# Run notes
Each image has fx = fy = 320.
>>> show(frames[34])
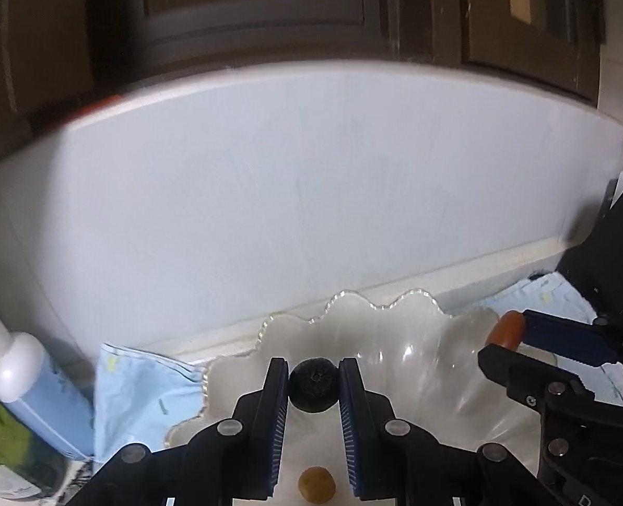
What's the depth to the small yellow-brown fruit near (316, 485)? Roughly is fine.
7 in
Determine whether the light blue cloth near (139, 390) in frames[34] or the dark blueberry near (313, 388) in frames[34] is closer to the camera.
the dark blueberry
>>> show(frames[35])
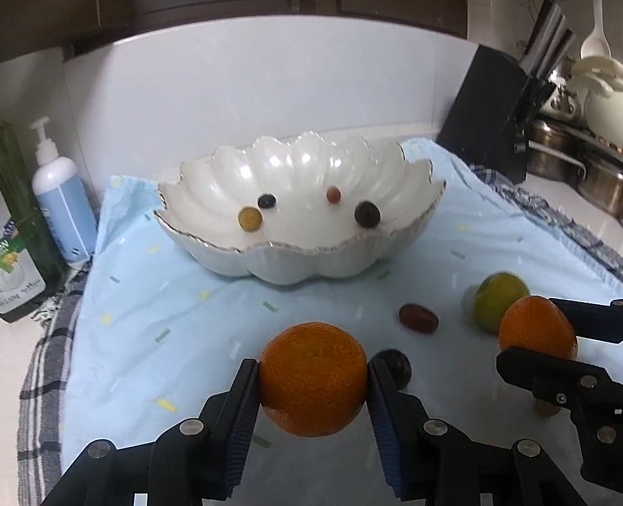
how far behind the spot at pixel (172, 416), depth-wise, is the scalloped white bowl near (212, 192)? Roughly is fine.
8 in
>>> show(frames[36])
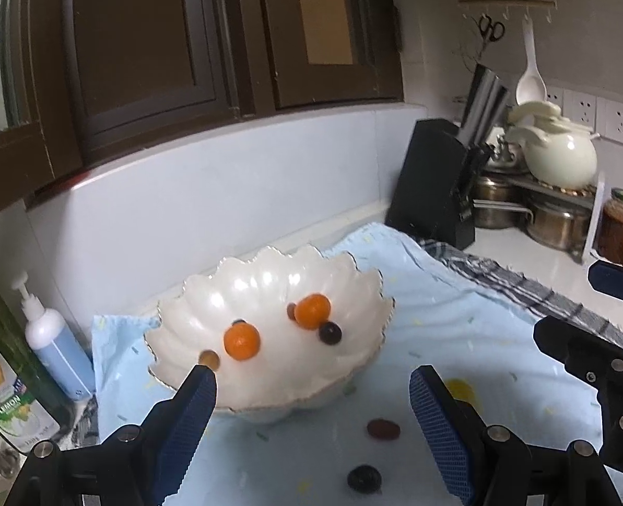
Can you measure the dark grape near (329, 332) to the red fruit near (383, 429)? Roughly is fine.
5 in
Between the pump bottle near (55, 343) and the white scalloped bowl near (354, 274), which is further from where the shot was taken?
the white scalloped bowl
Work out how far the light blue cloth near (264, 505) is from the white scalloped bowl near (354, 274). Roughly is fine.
12 in
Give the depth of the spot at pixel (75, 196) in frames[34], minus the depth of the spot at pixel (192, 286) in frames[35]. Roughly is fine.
-4 in
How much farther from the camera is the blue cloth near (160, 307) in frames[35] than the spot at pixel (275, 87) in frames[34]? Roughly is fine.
3 in
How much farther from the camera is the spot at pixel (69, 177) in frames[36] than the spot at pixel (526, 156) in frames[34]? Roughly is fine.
2 in
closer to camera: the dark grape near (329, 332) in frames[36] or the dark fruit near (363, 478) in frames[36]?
the dark fruit
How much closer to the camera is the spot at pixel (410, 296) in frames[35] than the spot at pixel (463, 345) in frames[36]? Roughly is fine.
3 in
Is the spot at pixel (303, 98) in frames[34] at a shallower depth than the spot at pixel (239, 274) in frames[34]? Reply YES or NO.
YES
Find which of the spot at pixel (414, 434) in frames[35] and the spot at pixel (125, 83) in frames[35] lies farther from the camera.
the spot at pixel (125, 83) in frames[35]
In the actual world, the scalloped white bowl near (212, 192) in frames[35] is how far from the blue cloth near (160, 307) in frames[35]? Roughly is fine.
7 in
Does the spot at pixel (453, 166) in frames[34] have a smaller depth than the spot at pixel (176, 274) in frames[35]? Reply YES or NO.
YES
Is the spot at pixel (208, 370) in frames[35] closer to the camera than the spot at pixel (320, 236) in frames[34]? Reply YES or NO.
YES
